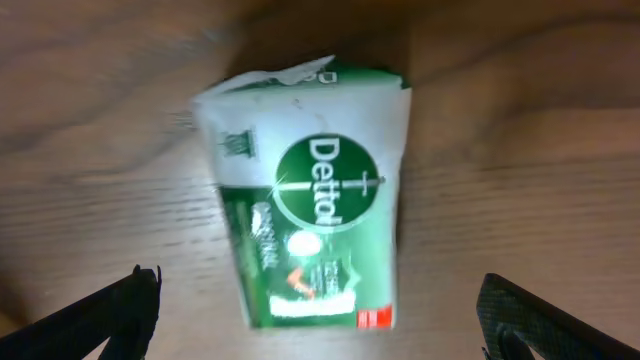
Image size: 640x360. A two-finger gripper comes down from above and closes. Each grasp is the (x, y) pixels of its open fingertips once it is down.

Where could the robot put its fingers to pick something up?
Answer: [[212, 200], [423, 193]]

